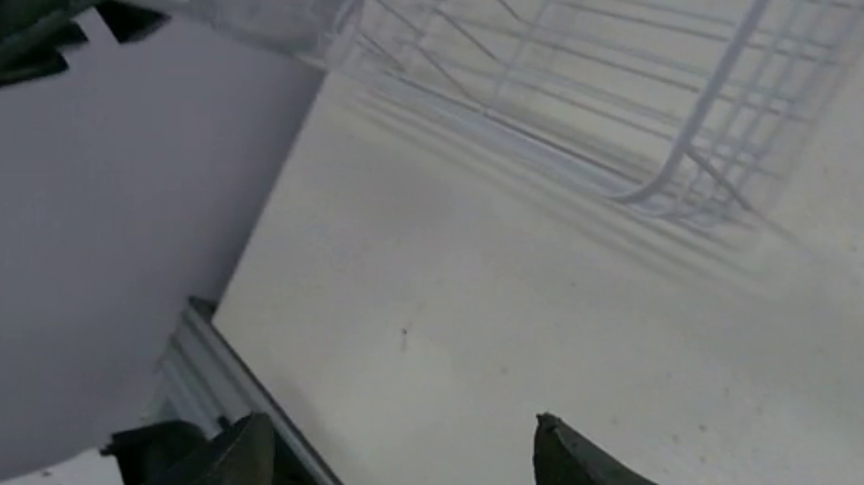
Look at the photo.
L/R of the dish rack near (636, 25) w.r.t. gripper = right
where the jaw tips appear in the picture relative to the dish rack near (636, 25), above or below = below
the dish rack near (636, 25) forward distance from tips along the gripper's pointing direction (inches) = 13.7
